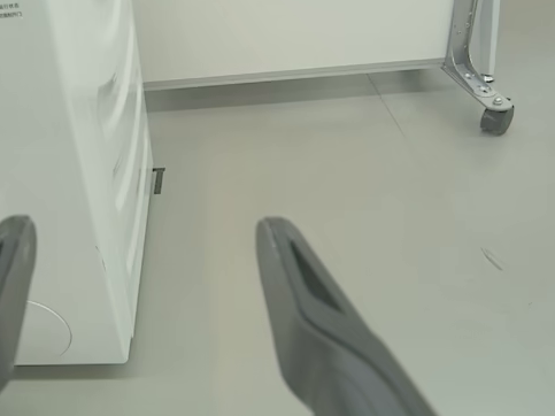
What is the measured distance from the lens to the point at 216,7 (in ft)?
3.343

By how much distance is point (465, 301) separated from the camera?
741 millimetres

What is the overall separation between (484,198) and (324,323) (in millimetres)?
872

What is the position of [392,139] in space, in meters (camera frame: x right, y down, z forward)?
(0.188, -0.118, 1.060)

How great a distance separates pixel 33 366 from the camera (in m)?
0.614

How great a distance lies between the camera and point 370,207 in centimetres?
89.3

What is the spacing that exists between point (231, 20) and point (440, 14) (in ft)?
1.197

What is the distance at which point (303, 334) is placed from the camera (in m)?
0.093

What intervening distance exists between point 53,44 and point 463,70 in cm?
89.6

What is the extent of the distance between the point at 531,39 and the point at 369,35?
0.504 m

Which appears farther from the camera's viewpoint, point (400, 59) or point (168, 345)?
point (400, 59)

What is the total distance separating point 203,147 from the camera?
1038 millimetres

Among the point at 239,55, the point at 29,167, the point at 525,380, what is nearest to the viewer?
the point at 29,167

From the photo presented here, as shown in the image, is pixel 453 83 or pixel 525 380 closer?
pixel 525 380

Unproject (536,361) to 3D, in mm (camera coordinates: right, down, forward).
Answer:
(263, 162, 670)

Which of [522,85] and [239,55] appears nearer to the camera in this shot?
[239,55]

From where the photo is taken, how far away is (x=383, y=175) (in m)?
0.967

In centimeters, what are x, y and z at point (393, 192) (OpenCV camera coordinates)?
(16.7, -2.4, 92.9)

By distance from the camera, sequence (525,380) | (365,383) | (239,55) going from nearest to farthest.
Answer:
(365,383)
(525,380)
(239,55)

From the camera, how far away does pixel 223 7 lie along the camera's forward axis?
102.1 cm

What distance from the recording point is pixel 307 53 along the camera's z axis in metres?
1.099

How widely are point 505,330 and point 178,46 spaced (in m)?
0.702

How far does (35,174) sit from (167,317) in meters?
0.309
